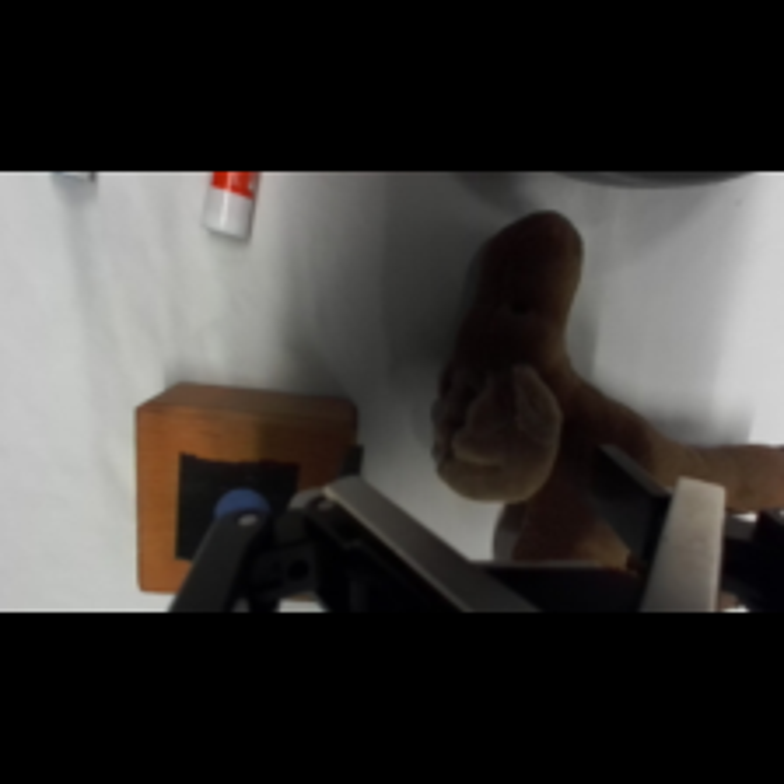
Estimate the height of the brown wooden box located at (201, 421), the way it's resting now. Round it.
About 4 cm

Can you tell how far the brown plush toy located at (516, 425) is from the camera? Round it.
About 16 cm

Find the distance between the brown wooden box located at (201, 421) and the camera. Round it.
About 17 cm

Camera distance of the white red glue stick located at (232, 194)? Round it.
About 17 cm

